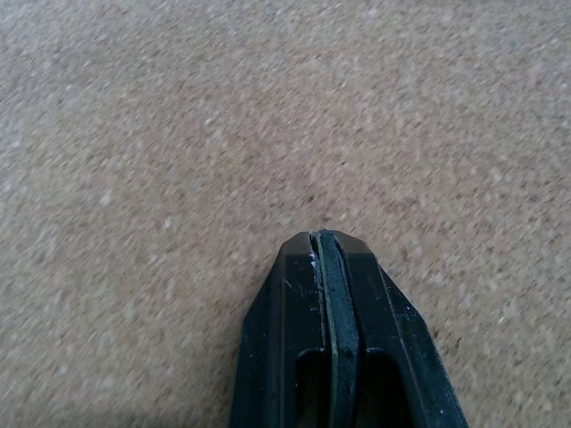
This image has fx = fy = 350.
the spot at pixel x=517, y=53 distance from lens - 4.9 inches
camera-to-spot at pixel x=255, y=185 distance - 4.5 inches
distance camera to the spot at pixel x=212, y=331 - 3.9 inches
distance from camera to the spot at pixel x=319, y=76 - 5.0 inches
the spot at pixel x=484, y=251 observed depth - 4.0 inches
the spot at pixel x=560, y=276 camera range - 3.9 inches
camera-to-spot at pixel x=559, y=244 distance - 4.0 inches
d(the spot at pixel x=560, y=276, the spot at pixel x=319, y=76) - 3.9 inches
